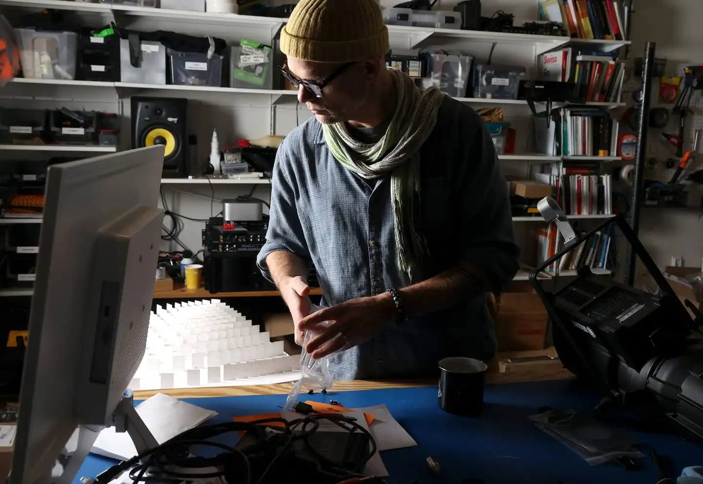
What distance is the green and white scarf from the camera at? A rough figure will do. Approx. 6ft
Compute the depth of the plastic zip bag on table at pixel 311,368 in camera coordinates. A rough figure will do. Approx. 6ft
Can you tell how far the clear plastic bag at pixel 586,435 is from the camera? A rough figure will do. Approx. 5ft
